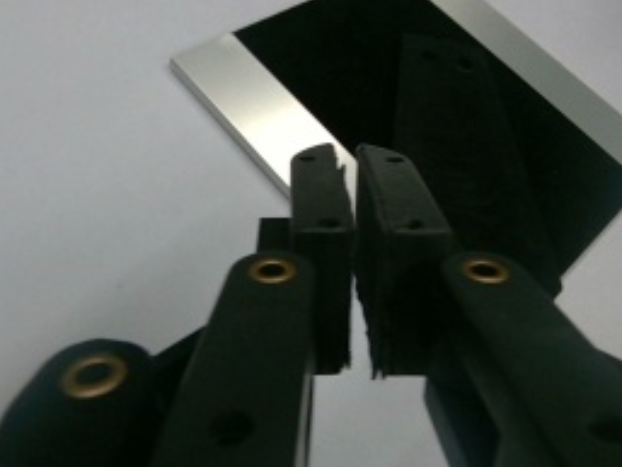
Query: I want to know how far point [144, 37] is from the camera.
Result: About 20.9 centimeters.
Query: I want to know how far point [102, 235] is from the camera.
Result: About 16.6 centimeters.
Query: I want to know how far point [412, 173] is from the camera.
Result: About 10.1 centimeters.
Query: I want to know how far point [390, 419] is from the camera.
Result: About 15.9 centimeters.
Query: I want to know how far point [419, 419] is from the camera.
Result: About 16.1 centimeters.
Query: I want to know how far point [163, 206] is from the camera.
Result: About 17.6 centimeters.
